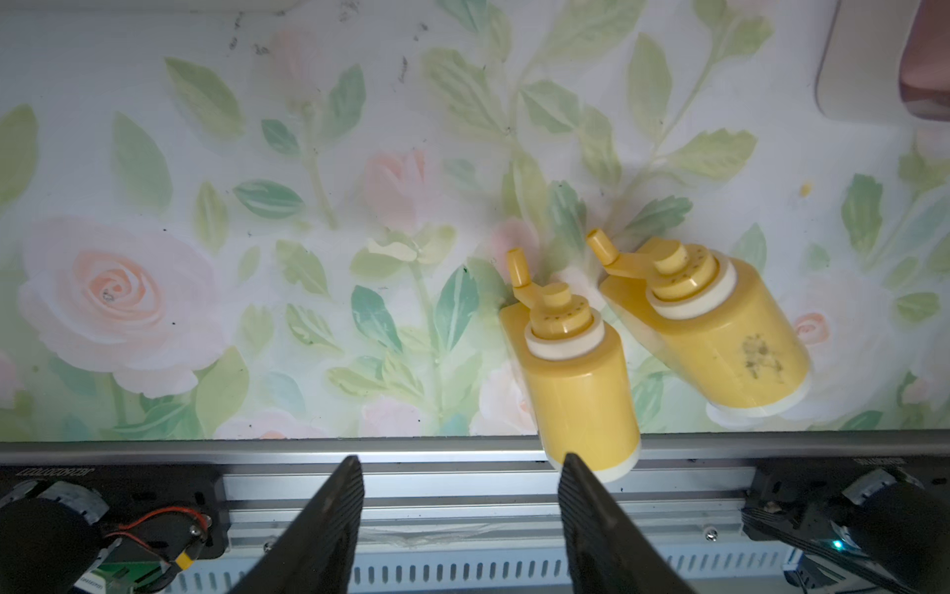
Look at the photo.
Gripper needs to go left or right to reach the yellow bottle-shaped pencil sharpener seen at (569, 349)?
Right.
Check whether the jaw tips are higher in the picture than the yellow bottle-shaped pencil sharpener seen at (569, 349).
No.
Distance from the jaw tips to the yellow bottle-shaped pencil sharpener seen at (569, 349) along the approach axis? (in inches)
Roughly 2.1 inches.
